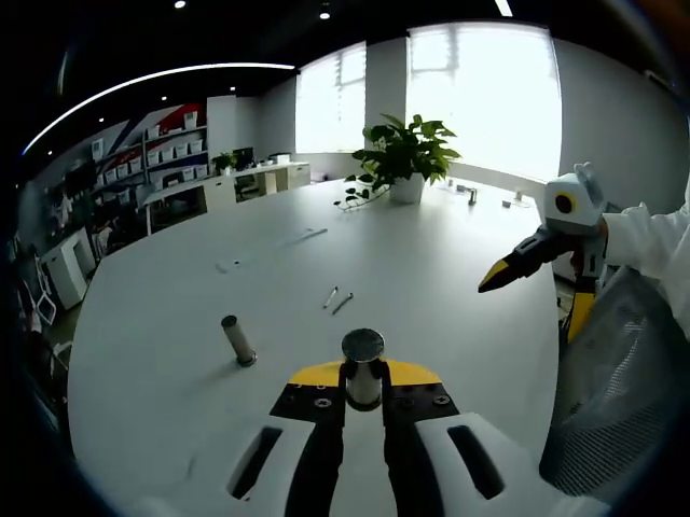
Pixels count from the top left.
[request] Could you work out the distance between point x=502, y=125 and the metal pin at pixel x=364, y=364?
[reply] About 246.9 cm apart.
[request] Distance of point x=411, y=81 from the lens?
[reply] About 197.9 cm.
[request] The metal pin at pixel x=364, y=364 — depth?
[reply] I'd say 9.7 cm.
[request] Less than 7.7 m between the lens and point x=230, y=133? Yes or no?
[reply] yes
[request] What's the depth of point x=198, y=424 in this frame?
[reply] I'd say 14.2 cm.
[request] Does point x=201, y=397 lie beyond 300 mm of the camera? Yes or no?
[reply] no
